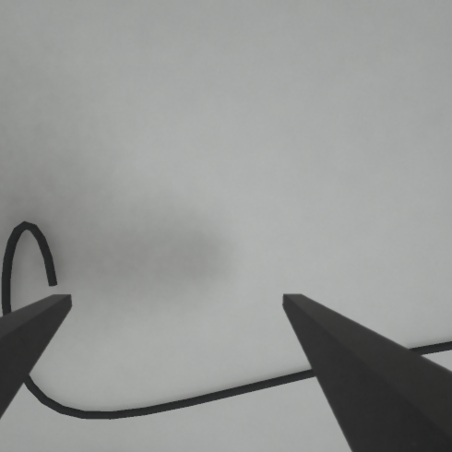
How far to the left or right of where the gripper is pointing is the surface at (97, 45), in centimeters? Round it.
4 to the left
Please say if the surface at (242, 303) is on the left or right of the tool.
right
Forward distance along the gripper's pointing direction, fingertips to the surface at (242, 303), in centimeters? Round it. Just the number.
6
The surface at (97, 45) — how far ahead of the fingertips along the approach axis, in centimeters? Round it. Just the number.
6
